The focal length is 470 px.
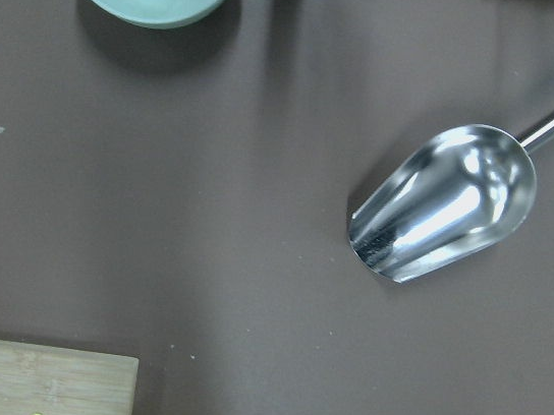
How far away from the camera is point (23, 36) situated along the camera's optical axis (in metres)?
0.381

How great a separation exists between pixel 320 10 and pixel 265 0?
47mm

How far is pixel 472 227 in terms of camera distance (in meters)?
0.380

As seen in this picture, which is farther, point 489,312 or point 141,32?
point 489,312

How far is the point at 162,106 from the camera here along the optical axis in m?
0.390

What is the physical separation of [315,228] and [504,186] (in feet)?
0.504

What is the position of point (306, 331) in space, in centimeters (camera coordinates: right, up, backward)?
(2.5, -10.5, -40.2)

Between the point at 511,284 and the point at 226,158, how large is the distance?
269mm

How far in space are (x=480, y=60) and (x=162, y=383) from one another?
38.6 centimetres

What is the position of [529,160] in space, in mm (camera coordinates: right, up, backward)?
(191, 36, -361)

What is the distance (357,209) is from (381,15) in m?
0.166

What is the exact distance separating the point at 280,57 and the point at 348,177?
0.117 meters

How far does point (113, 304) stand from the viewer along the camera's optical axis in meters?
0.390

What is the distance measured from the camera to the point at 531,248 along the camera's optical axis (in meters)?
0.415

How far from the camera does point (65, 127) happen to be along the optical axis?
385mm

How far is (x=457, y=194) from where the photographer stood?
38.2 cm

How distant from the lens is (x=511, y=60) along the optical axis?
41.0cm

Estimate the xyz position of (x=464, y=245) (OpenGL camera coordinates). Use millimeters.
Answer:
(150, -30, -380)

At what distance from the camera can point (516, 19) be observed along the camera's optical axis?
0.410m
